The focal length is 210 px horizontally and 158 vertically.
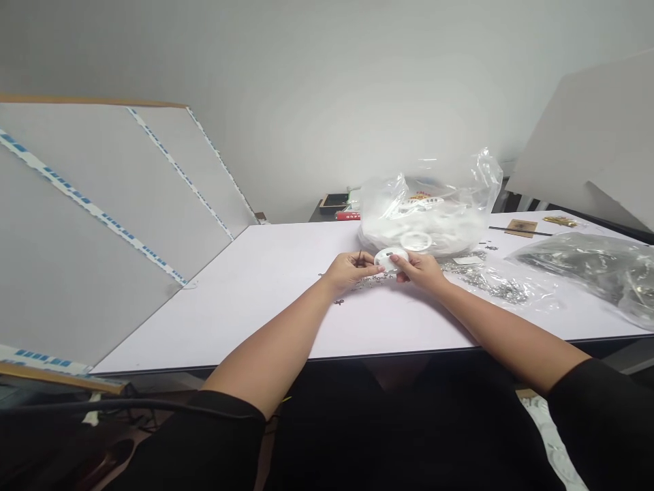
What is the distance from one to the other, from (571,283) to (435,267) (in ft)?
1.03

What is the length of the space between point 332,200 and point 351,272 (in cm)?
114.1

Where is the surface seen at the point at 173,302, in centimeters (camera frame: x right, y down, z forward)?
(-31.9, 16.3, 53.7)

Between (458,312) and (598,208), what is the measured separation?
34.74 inches

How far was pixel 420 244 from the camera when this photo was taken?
441mm

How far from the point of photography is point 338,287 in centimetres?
38.2

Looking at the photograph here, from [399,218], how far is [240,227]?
59.8 centimetres

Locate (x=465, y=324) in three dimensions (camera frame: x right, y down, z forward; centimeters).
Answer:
(21.6, 16.7, 30.1)

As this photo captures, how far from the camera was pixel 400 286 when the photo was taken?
17.26 inches

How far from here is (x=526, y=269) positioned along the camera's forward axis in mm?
412

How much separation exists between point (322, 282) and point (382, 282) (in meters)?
0.16

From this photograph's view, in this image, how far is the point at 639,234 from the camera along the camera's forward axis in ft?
1.62

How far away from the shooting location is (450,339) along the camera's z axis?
1.038 feet

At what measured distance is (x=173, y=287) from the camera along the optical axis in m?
0.57

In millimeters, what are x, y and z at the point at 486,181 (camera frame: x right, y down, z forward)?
(278, -150, 328)

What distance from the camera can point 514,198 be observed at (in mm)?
1301

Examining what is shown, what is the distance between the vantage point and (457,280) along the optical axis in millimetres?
419
